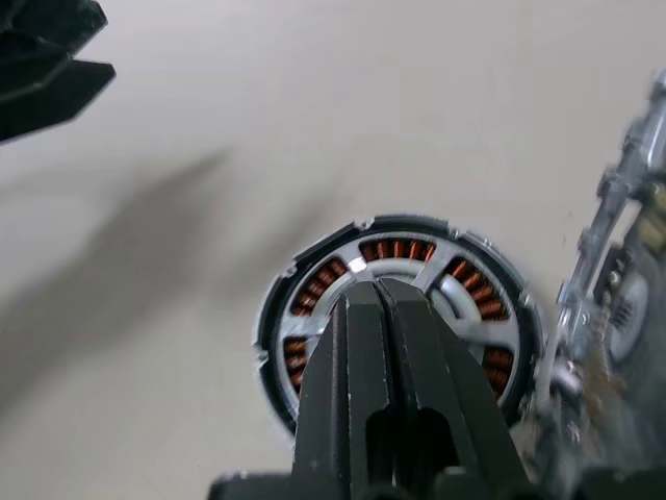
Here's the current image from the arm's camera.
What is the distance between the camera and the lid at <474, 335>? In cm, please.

about 11.5 centimeters

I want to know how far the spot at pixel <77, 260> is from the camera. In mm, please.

about 197 millimeters

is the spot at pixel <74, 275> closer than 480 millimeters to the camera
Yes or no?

yes

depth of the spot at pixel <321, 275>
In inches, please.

about 5.0 inches

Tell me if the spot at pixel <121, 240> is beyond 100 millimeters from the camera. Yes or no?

yes

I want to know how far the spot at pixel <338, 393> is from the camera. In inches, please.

about 2.5 inches

